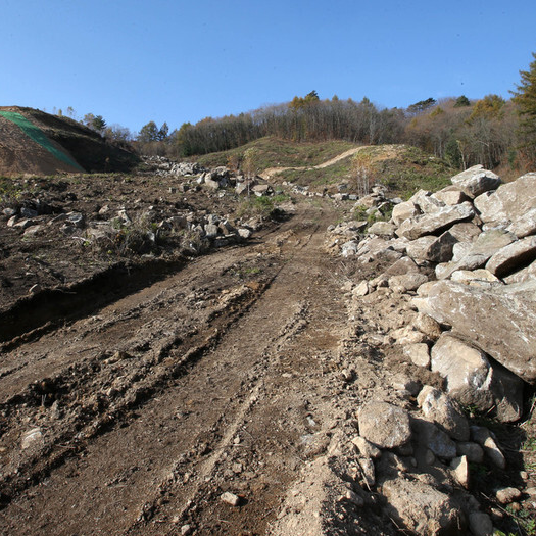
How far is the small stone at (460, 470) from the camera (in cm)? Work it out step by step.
Edges: (463, 455), (467, 488)
Physical size: about 21.5 cm
Size in pixels = sqrt((467 - 463)^2 + (488 - 455)^2) = 33 px
Focal length: about 400 px
Distance = focal length * physical size / size in pixels = 400 * 21.5 / 33 = 260.6 cm
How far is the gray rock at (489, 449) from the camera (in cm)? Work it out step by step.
Edges: (473, 425), (503, 468)
Physical size: about 36.9 cm
Size in pixels = sqrt((503 - 473)^2 + (468 - 425)^2) = 52 px
Distance = focal length * physical size / size in pixels = 400 * 36.9 / 52 = 283.8 cm
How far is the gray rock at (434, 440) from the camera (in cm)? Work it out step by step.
Edges: (411, 424), (456, 453)
Physical size: about 36.5 cm
Size in pixels = sqrt((456 - 411)^2 + (453 - 424)^2) = 54 px
Distance = focal length * physical size / size in pixels = 400 * 36.5 / 54 = 270.4 cm
